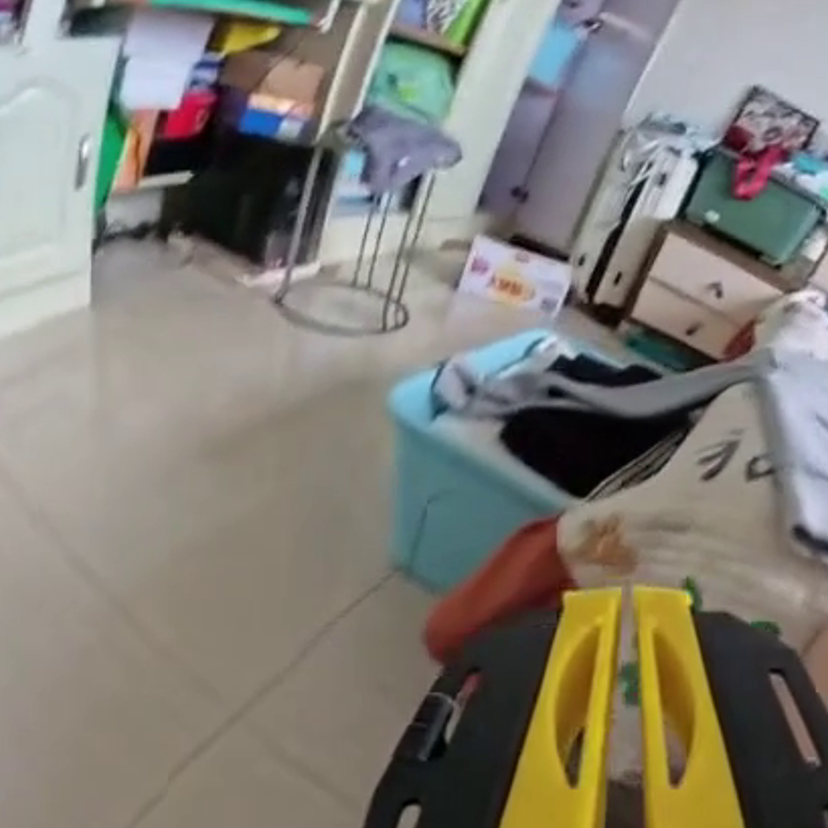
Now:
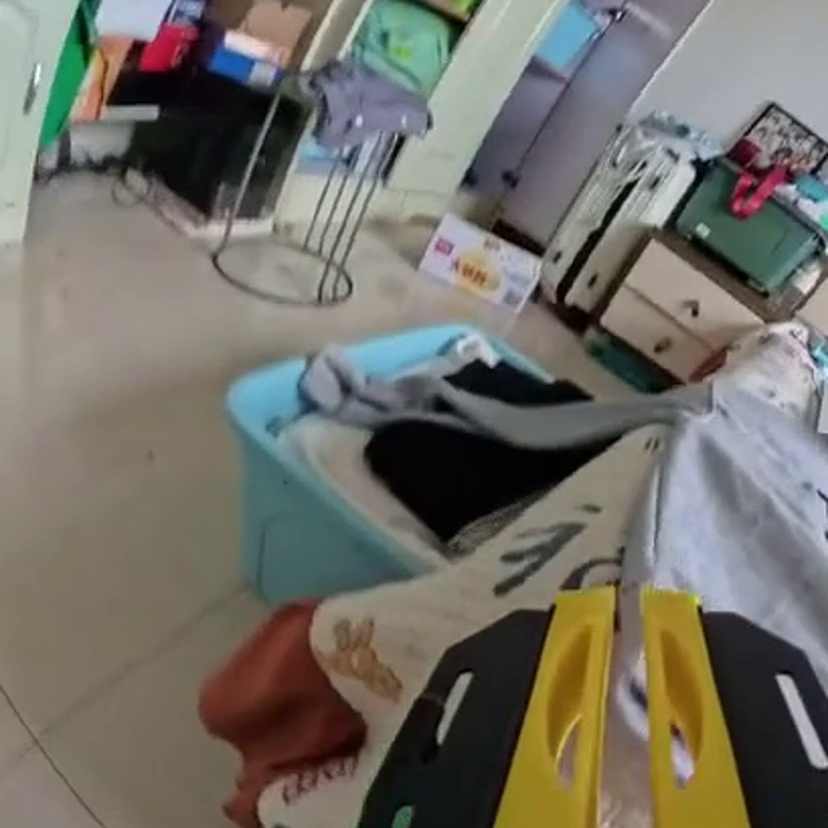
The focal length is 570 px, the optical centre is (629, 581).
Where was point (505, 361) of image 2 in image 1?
[582, 354]
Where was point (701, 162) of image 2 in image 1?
[701, 154]
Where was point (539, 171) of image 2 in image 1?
[546, 183]
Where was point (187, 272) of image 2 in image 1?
[254, 317]
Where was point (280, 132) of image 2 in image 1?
[319, 180]
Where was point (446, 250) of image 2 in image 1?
[482, 268]
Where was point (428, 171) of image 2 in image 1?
[446, 198]
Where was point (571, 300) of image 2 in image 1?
[601, 299]
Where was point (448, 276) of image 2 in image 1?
[486, 292]
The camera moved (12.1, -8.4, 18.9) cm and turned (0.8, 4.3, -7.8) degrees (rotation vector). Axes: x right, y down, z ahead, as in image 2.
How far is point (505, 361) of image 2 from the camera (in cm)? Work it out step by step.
Match in image 1: (582, 354)
Lens distortion: too large to triangulate
Estimated depth ≈ 108.1 cm
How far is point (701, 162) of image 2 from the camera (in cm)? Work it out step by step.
Match in image 1: (701, 154)
Lens distortion: too large to triangulate
Estimated depth ≈ 214.8 cm
